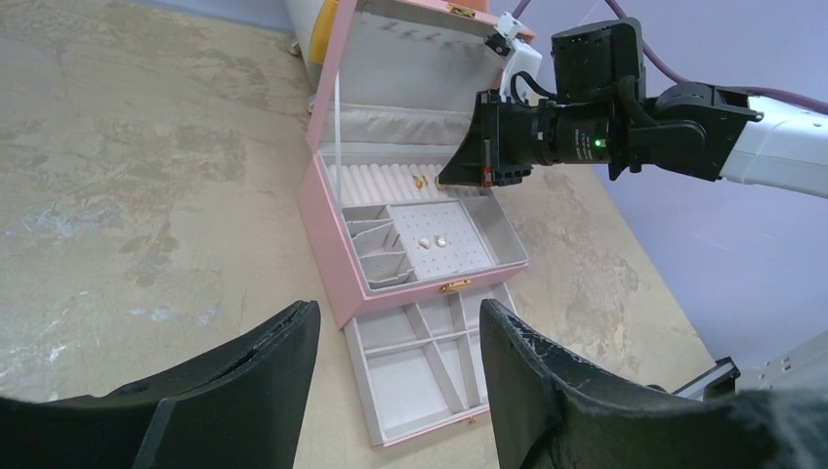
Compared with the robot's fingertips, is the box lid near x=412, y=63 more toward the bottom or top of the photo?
top

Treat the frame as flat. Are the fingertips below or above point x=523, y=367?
above

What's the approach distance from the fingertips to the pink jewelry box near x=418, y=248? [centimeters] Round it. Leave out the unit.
21

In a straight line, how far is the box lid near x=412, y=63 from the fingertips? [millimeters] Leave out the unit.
358

